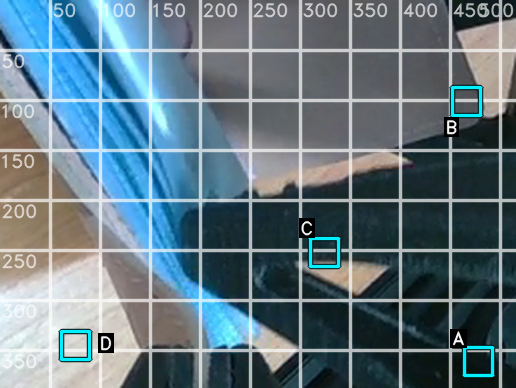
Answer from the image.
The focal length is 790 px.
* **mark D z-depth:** 194 mm
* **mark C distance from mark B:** 58 mm
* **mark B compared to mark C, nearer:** mark C
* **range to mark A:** 141 mm
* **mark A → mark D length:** 98 mm
